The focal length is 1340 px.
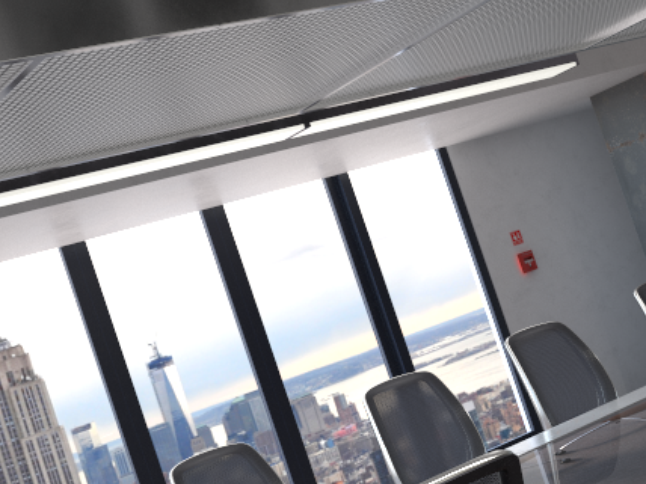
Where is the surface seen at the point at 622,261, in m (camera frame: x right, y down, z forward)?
(2.64, 0.18, 11.84)

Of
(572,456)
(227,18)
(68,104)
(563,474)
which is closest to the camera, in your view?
(227,18)

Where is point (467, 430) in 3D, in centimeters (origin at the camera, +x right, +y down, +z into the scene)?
(65, 85, 604)

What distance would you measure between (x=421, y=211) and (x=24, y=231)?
407cm

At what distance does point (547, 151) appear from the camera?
38.2 feet

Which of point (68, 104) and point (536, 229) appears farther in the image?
point (536, 229)

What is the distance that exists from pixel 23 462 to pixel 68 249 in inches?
58.1

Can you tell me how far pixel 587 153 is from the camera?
11.9 metres

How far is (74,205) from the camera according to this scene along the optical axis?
7233 millimetres

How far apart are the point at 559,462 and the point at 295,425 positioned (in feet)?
16.3

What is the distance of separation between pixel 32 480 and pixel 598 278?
17.7 feet

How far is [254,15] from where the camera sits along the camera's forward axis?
11.2 feet

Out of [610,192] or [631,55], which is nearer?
[631,55]

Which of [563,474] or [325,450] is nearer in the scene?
[563,474]

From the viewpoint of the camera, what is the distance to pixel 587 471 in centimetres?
452

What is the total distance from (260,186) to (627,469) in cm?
526

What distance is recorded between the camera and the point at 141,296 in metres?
9.30

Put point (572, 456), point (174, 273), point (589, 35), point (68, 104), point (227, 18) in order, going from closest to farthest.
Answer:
point (227, 18), point (68, 104), point (572, 456), point (589, 35), point (174, 273)

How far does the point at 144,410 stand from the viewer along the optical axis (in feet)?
29.9

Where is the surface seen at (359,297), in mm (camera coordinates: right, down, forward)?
(284, 433, 10323)

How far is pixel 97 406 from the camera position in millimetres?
8938

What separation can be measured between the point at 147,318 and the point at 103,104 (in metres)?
5.51

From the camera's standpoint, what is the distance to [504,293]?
433 inches
